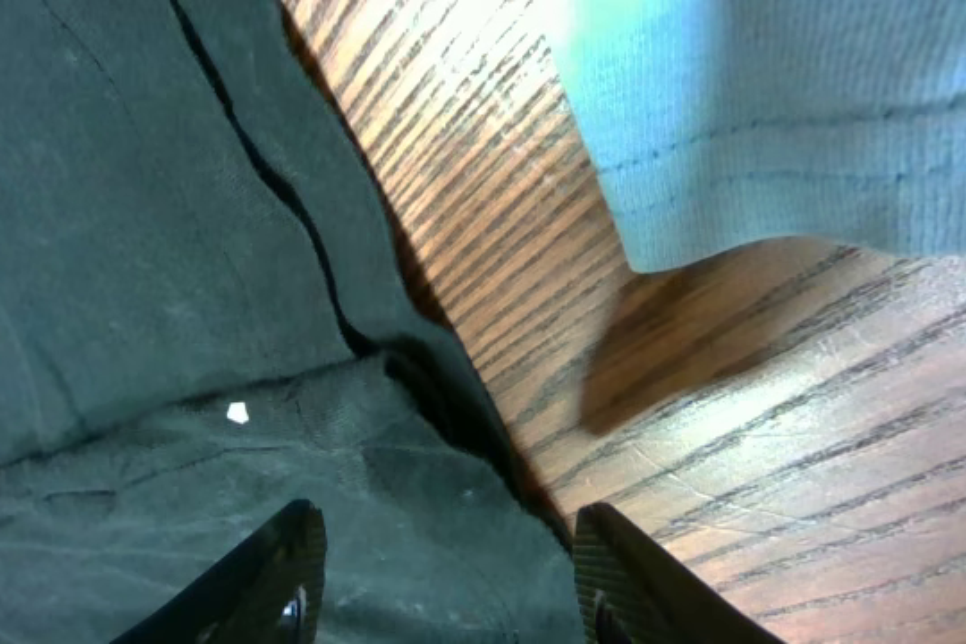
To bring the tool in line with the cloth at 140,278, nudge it left.
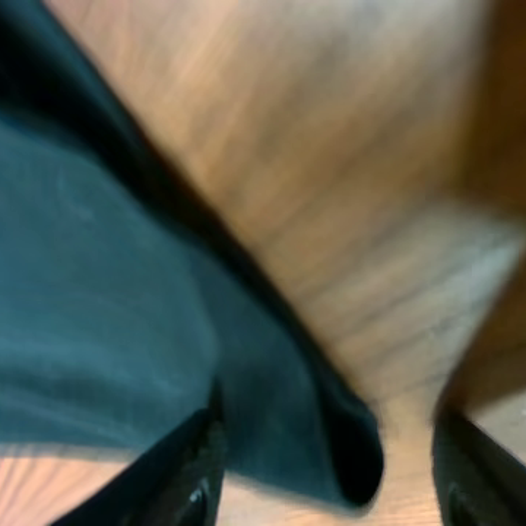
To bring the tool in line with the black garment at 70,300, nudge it left.
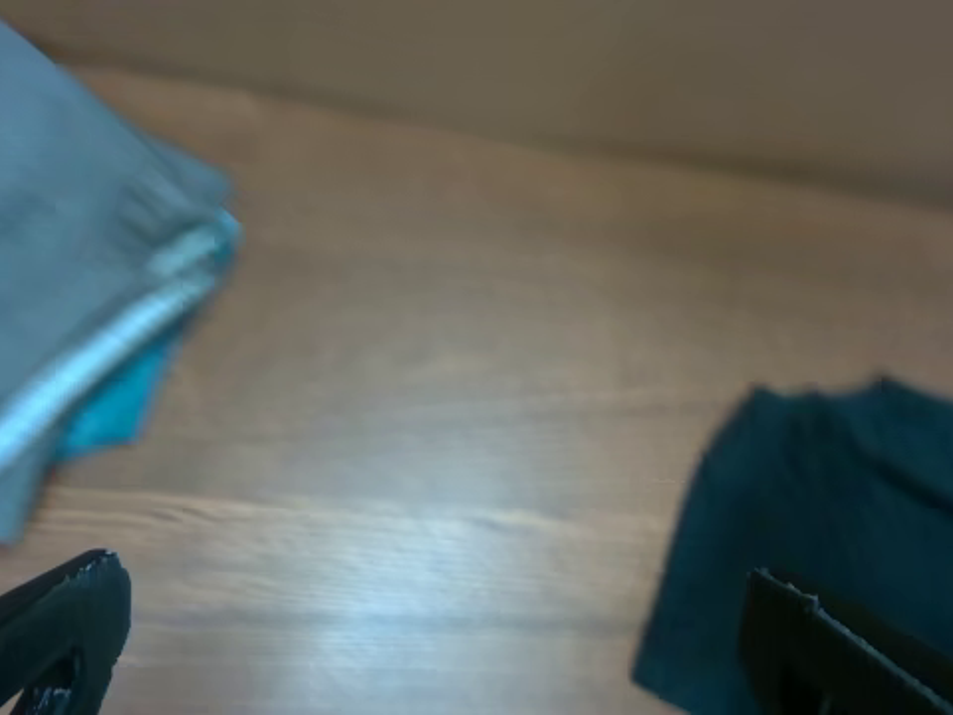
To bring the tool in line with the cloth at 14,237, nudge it left.
